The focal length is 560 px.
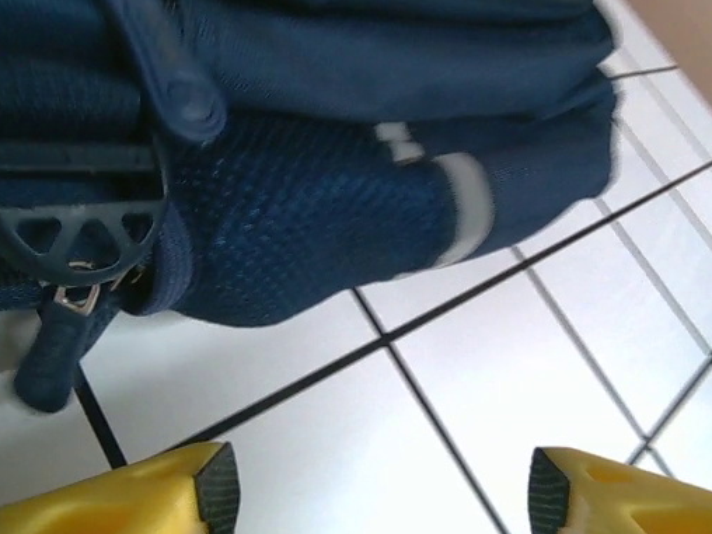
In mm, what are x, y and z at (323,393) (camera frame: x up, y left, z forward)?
(-42, 11, 187)

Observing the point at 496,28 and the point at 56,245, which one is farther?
the point at 496,28

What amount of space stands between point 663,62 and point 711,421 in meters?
0.39

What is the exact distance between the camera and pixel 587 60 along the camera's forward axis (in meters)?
0.20

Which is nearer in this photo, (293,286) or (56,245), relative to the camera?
(56,245)

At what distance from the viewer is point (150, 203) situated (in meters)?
0.10

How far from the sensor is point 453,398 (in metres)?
0.21

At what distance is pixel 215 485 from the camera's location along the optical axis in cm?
8.5

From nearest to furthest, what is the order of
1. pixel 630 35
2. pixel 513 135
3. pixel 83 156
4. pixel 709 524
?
pixel 709 524, pixel 83 156, pixel 513 135, pixel 630 35

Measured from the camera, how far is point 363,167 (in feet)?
0.41

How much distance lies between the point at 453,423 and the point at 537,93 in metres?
0.12

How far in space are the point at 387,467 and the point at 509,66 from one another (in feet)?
0.44

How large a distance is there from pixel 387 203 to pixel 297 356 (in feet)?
0.27

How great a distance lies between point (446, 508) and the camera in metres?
0.19

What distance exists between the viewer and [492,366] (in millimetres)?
229

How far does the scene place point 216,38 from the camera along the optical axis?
0.11 meters

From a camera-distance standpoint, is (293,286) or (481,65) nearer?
(293,286)

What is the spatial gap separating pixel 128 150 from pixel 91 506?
0.179ft

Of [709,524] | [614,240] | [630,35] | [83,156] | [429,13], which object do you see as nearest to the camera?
[709,524]

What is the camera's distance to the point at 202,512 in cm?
8.0

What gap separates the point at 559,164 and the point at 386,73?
6.7 cm

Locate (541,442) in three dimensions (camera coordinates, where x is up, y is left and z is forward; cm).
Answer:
(-7.1, -7.6, 22.1)

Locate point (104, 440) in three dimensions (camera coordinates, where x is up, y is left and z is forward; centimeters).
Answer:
(-4.7, 6.8, 15.0)
